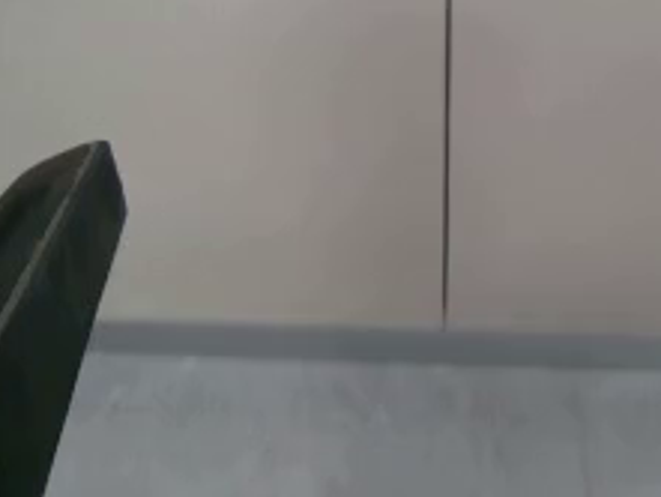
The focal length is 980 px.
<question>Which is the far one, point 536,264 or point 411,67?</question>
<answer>point 536,264</answer>
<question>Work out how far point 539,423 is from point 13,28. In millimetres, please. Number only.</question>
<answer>550</answer>
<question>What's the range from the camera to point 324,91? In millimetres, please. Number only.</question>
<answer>634</answer>
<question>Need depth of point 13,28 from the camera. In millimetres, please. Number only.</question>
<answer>620</answer>
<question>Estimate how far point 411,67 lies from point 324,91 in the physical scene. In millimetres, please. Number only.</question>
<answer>60</answer>
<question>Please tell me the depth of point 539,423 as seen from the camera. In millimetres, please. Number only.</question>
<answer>873</answer>
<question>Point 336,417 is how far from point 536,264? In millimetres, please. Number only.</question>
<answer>260</answer>
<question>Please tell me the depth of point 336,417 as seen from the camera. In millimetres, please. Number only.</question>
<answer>893</answer>
